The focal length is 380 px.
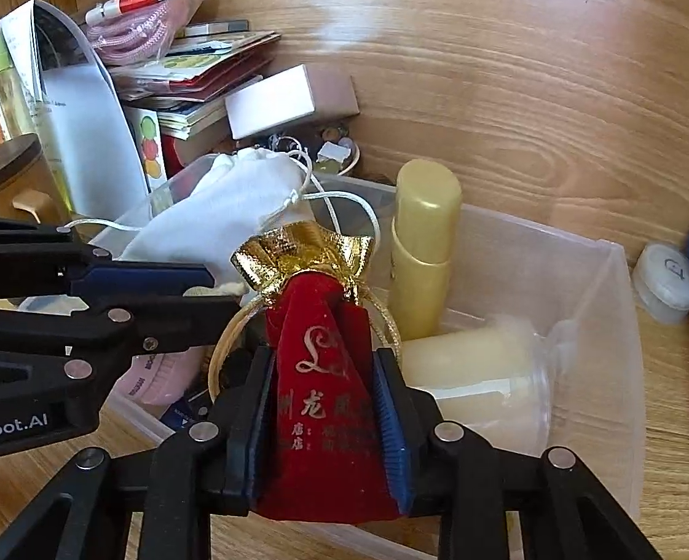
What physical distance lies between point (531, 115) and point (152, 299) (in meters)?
0.262

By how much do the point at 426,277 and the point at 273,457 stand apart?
9.0 centimetres

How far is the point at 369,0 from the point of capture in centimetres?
22.0

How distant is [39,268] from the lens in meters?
0.107

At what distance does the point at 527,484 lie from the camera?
67mm

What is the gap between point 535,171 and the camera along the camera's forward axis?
0.837 feet

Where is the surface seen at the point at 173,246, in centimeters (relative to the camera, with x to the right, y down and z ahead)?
(-7.3, -1.4, 15.0)

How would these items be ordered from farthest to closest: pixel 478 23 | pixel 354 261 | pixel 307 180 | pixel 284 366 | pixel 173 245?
pixel 478 23, pixel 307 180, pixel 173 245, pixel 354 261, pixel 284 366

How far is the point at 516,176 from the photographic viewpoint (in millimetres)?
265

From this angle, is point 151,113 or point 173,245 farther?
point 151,113

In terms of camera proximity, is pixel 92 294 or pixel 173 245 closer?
pixel 92 294

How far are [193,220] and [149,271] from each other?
0.030 m

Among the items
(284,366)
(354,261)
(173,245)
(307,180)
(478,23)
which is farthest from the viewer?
(478,23)

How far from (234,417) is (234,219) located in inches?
3.65

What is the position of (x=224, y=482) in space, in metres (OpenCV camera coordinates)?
(-0.023, 0.041, 0.066)

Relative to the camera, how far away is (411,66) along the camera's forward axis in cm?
24.4

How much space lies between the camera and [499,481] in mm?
64

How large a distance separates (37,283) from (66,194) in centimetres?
27.6

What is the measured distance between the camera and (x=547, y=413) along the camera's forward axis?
11.4 cm

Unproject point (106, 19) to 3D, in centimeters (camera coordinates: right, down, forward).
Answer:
(-19.1, -21.3, 21.0)

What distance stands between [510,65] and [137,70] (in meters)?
0.258

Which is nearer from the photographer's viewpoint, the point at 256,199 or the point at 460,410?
the point at 460,410

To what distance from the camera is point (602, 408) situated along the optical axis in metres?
0.130
